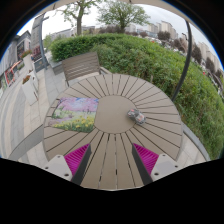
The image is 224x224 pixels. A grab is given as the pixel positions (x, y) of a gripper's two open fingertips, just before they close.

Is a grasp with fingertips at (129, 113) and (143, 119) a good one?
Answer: No

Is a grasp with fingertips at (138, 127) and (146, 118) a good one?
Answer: No

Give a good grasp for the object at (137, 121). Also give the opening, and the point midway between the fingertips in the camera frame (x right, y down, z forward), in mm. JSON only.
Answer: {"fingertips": [[131, 121], [141, 112]], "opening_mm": 85, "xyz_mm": [123, 25, 426]}

